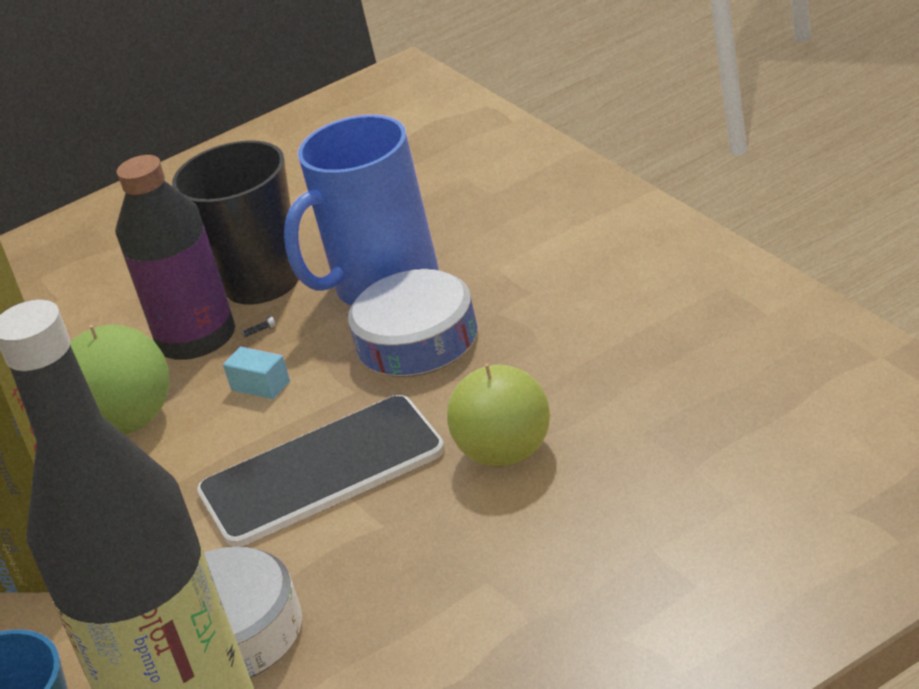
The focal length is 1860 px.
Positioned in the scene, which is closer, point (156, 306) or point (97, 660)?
point (97, 660)

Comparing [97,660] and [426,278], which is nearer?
[97,660]

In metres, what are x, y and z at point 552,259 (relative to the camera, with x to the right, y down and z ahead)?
(0.067, -0.061, 1.337)

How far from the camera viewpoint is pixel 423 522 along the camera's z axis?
3.709 feet

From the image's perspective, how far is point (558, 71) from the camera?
3.33 m

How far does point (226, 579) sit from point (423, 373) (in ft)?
0.79

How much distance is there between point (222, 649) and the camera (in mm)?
928

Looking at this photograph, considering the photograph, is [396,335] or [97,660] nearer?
[97,660]

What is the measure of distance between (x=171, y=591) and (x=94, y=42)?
0.85m

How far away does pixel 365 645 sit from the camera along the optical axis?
1.05 metres

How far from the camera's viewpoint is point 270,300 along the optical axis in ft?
4.48

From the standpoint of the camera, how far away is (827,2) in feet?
10.97

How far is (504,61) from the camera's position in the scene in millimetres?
3401

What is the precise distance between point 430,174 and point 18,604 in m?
0.51

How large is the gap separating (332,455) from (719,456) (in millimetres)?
246

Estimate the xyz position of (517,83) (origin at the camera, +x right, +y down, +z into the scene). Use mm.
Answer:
(103, -465, 3321)

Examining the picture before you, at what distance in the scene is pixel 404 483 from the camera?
1.16 metres
